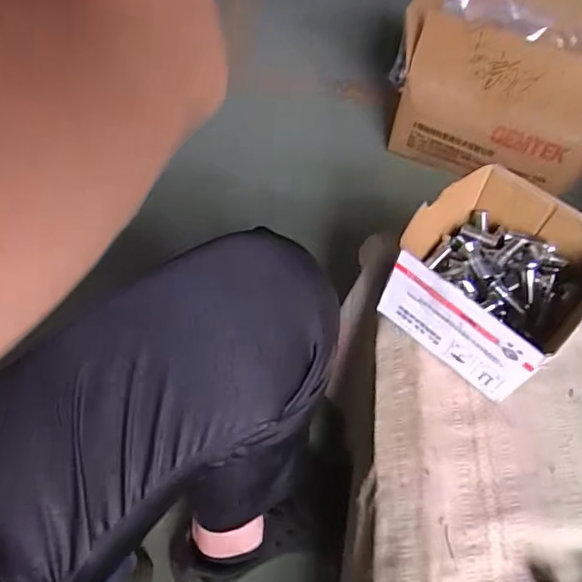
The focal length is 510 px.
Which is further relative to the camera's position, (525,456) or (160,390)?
(525,456)

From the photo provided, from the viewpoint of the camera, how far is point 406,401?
1.342 ft

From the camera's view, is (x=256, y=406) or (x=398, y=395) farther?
(x=398, y=395)

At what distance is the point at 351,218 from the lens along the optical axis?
112.6 cm

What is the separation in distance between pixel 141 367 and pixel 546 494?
0.998ft

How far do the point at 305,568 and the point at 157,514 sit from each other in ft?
0.948

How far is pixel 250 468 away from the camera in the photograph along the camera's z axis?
1.350 feet

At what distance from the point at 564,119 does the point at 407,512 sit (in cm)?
78.0

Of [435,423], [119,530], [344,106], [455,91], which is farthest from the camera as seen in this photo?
[344,106]

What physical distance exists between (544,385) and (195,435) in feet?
0.948

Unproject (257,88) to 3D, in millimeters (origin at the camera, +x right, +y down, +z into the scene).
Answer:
(-92, -556, 1424)

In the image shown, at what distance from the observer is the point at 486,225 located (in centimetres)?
48.3

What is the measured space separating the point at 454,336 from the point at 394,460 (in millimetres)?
107

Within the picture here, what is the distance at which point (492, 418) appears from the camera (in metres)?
0.403

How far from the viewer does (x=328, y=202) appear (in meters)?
1.140

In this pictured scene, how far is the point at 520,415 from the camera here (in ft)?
1.336

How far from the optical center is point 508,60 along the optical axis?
0.877 meters

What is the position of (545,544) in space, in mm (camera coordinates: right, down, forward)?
(177, 176, 351)

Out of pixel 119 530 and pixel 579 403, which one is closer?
pixel 119 530

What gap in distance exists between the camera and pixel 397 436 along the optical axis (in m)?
0.394

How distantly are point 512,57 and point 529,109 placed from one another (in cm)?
9.0

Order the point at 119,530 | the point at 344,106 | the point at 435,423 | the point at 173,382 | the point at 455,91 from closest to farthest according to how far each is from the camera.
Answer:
the point at 173,382
the point at 119,530
the point at 435,423
the point at 455,91
the point at 344,106

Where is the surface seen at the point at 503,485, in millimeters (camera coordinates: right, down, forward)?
(157, 144, 373)
